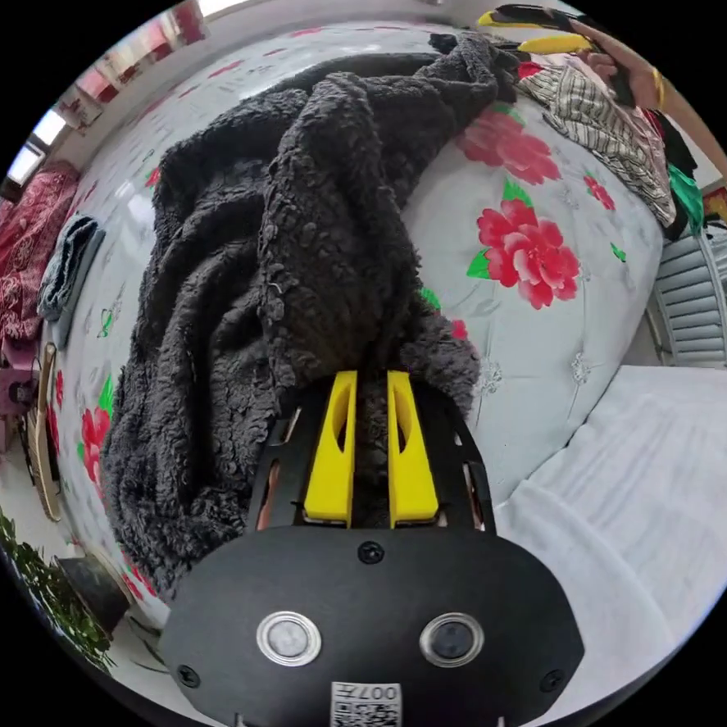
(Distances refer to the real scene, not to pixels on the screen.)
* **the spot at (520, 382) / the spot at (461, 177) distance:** 9.5 in.
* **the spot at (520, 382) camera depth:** 7.3 in.
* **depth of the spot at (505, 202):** 7.9 in.
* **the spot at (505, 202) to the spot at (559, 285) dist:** 4.6 in.
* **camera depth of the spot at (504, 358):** 7.4 in.
